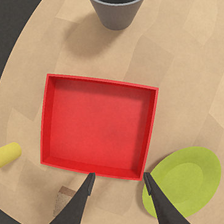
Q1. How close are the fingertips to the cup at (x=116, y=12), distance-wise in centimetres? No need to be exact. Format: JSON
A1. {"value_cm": 21}

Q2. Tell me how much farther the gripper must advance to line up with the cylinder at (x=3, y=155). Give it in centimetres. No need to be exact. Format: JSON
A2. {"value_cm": 3}

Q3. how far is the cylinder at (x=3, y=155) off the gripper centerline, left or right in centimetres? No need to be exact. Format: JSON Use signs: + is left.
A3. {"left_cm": 20}

